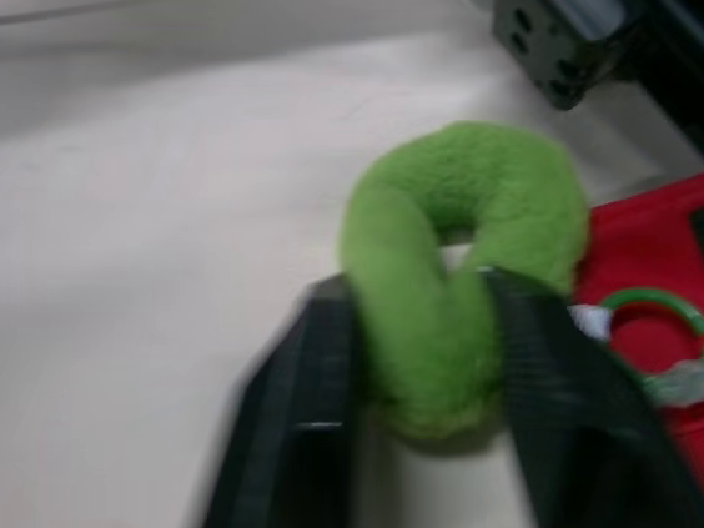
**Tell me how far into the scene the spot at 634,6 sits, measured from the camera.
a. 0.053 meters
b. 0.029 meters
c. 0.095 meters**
c

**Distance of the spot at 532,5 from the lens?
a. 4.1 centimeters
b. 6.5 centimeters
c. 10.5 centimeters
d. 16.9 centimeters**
c

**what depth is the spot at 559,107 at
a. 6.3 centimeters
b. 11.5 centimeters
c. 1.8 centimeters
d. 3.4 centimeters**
b

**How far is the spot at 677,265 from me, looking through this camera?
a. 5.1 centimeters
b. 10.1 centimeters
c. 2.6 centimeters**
b

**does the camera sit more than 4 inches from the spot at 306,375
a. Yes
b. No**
b

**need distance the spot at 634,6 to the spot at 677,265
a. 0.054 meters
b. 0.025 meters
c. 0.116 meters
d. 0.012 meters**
a

